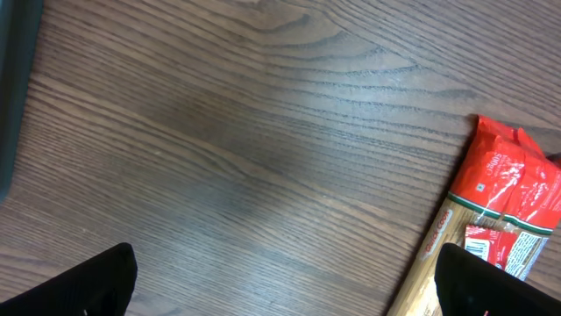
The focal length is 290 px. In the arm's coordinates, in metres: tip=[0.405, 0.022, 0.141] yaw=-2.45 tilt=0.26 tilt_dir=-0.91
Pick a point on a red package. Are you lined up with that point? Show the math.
Red package: at (489, 244)
Going straight down, the gripper lands at: (279, 165)
Offset right in the image ~ 0.160 m
Offset up in the image ~ -0.052 m
Image right, in the arm's axes = (cos(yaw), sin(yaw)) = (cos(-2.45), sin(-2.45)) = (-0.770, -0.638)
Image up, in the arm's axes = (-sin(yaw), cos(yaw)) = (0.638, -0.770)
Move = offset right * image right + offset up * image up = 0.160 * (-0.770, -0.638) + (-0.052) * (0.638, -0.770) = (-0.156, -0.062) m
New position = tip + move = (0.405, 0.022) + (-0.156, -0.062) = (0.249, -0.040) m
Length of the move = sqrt((-0.156)**2 + (-0.062)**2) = 0.168 m
Lined up (within 0.02 m)? 0.168 >= 0.02, so no
